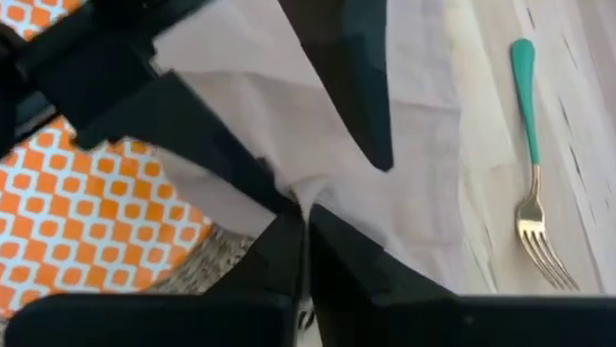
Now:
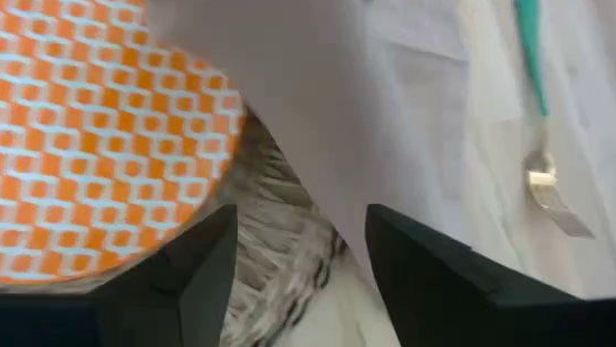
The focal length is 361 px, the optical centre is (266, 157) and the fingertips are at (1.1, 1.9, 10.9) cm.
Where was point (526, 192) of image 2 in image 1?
[514, 239]
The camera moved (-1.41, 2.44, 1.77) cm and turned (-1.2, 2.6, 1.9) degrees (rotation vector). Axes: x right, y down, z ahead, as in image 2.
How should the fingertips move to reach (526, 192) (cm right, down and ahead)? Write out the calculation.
Same point in image 1: (514, 239)
Lens distortion: small
Corrected for the turn = (514, 239) rotated by (1.2, -2.6, -1.9) degrees = (492, 221)
Disparity in x = 492 − 526 = -34 px
Pixels from centre = 492 − 266 = 226 px
Depth = (focal length × move right − pixels from centre × move ahead) / disparity = (361 × (-1.41) − 226 × 1.77) / (-34) = (-509.01 − 400.02) / (-34) = -909.03 / (-34) = 26.7 cm
Right of the camera ≈ 19.4 cm
Down from the camera ≈ 2.6 cm
Offset = (right, down, depth) − fingertips = (19.4, 2.6, 26.7) − (1.1, 1.9, 10.9) = (18.3, 0.7, 15.8) cm
If I closed now, would that point be between the fingertips? no
